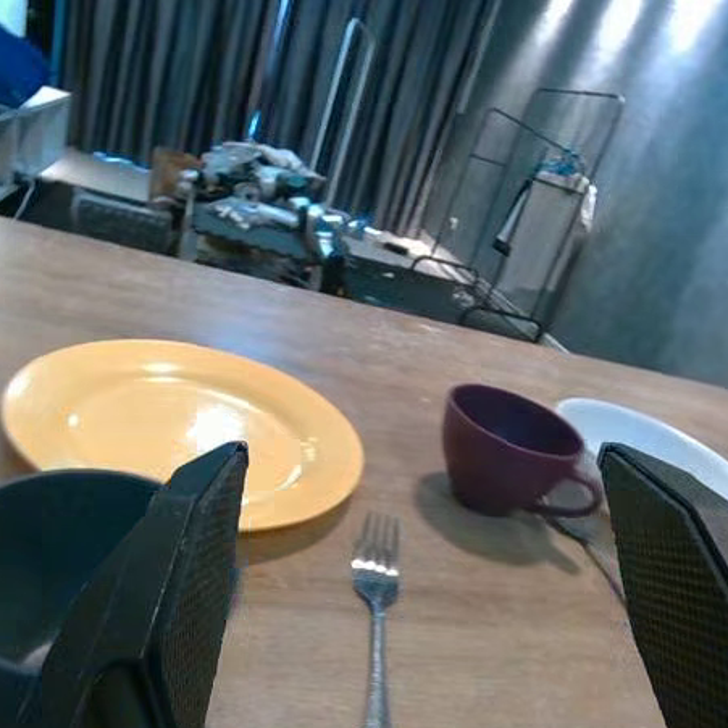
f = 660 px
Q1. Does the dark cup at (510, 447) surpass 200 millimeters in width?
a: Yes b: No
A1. b

